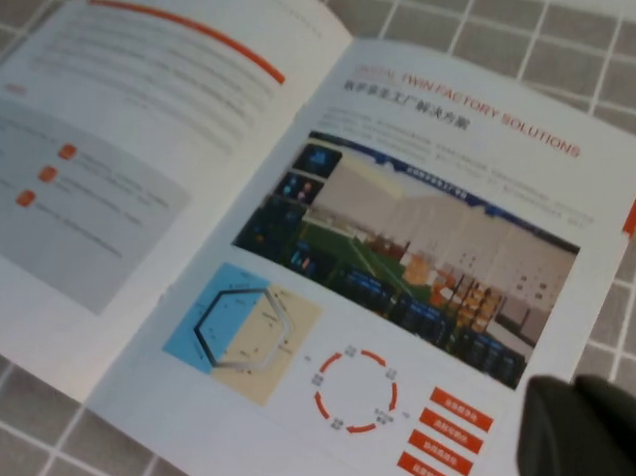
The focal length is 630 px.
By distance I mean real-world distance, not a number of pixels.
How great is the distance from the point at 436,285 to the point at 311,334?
74mm

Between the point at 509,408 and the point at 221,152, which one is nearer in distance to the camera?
the point at 509,408

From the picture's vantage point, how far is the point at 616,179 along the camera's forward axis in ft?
1.229

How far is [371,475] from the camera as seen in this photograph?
302 mm

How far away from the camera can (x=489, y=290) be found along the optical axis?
343 millimetres

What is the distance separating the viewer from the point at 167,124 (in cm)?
41.5

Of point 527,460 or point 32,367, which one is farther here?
point 32,367

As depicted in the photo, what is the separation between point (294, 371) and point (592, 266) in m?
0.174

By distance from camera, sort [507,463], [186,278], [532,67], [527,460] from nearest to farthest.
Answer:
[527,460]
[507,463]
[186,278]
[532,67]

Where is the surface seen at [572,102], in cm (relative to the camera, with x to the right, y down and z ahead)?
(16.1, -8.6, 40.5)

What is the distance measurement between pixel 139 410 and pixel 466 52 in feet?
0.999

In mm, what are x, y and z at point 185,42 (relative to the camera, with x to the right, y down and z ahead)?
(-93, -137, 448)

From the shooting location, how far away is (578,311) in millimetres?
337

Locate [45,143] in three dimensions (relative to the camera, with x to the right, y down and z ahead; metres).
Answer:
(-0.177, -0.061, 0.413)

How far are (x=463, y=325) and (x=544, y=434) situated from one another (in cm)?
23.6

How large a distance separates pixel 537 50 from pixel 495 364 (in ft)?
0.729

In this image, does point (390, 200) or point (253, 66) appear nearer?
point (390, 200)

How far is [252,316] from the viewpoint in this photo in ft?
1.124

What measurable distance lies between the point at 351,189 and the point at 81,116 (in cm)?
18.9

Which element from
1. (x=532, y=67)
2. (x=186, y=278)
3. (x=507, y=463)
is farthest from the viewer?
(x=532, y=67)

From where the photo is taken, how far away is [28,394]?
33.4 cm

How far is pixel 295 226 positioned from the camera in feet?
1.205

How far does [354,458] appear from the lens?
1.003ft
